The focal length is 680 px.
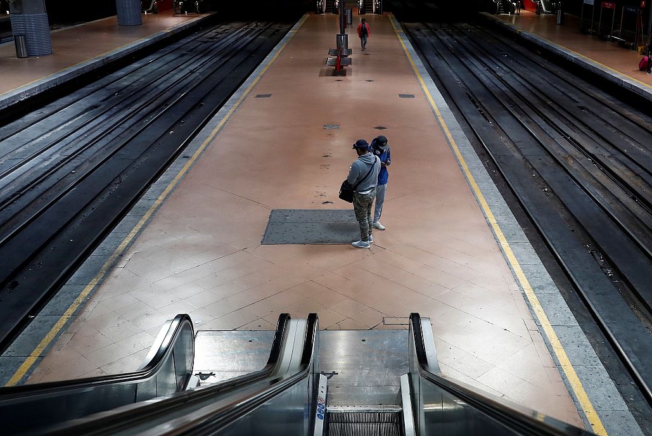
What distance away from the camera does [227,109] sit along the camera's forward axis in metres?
17.4

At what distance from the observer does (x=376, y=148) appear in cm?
932

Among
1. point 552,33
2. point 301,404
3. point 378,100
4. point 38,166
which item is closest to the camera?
point 301,404

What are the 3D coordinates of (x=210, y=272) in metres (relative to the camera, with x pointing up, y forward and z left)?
(-0.70, 8.69, 1.46)

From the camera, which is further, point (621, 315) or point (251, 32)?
point (251, 32)

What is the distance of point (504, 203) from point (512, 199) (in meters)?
0.95

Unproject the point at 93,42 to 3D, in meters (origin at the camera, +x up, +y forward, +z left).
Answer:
(7.26, 28.30, 9.61)

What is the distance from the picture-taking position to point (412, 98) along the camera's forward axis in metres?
18.5

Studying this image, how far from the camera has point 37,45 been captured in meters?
24.7

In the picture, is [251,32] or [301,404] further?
[251,32]

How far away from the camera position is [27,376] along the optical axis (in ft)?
21.5

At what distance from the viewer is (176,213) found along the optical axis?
1062 cm

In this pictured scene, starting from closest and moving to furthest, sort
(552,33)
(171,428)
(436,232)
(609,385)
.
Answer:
(171,428), (609,385), (436,232), (552,33)

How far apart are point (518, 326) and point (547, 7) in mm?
35541

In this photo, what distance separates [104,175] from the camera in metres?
13.3

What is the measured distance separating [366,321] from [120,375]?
12.3 feet

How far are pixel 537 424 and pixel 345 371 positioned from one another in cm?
459

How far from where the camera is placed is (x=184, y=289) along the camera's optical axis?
830cm

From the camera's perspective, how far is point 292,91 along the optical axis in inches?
765

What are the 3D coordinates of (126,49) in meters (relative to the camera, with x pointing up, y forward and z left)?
(6.50, 26.35, 7.69)

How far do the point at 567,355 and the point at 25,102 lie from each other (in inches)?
644

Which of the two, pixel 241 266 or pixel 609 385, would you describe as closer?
pixel 609 385

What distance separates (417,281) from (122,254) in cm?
401
